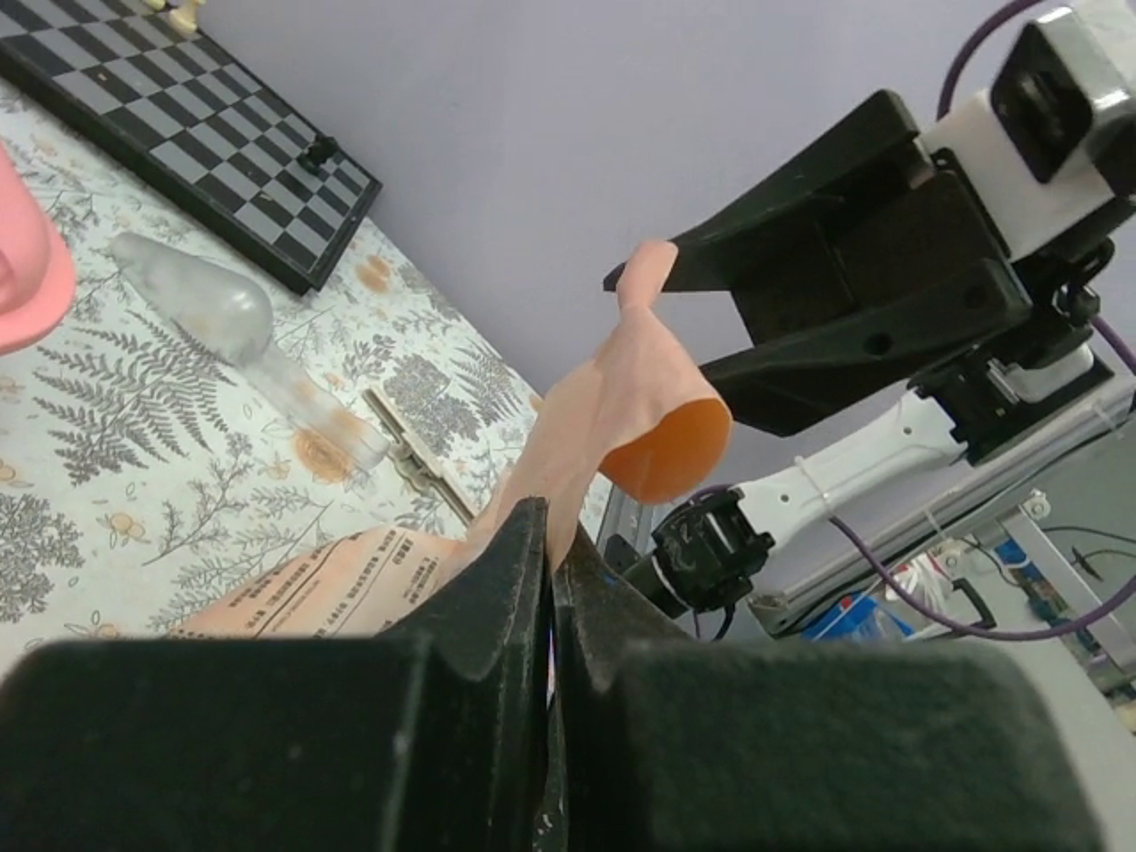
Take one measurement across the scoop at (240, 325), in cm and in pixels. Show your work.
Real size ≈ 22.8 cm
Edge pixels: (129, 235), (387, 446)
Size in pixels = sqrt((387 - 129)^2 + (446 - 235)^2) = 333 px
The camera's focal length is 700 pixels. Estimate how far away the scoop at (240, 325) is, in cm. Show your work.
Depth = focal length * real size / size in pixels = 700 * 22.8 / 333 = 47.9 cm
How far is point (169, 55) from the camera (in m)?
0.642
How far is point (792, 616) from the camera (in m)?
0.912
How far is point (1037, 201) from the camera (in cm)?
22.8
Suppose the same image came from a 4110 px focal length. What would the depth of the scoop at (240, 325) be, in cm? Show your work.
Depth = focal length * real size / size in pixels = 4110 * 22.8 / 333 = 281.4 cm
